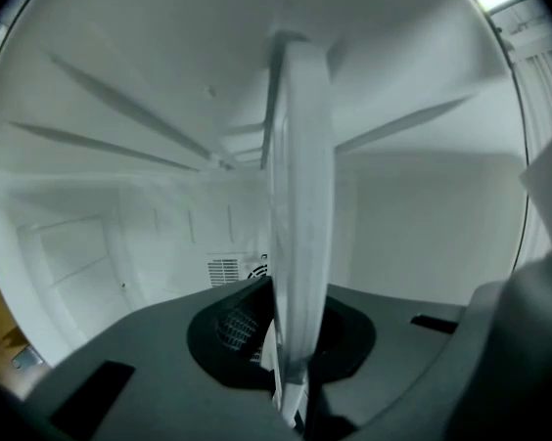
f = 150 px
depth reading for the spot at (238, 275): 0.23m
camera depth of the spot at (150, 291): 0.21m
camera depth of the spot at (192, 254): 0.22m
depth reading for the spot at (202, 257): 0.22m
